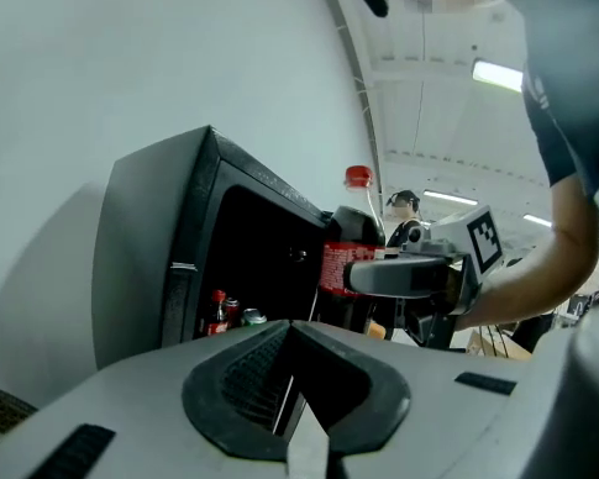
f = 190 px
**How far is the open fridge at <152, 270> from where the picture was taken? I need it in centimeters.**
13 centimeters

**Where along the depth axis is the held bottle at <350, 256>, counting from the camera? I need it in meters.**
0.17 meters

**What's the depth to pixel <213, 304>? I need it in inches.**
15 inches

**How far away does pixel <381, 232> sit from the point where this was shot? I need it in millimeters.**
171 millimeters

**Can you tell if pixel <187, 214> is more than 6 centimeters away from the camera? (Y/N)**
Y

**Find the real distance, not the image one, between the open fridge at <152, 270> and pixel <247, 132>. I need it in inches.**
27 inches

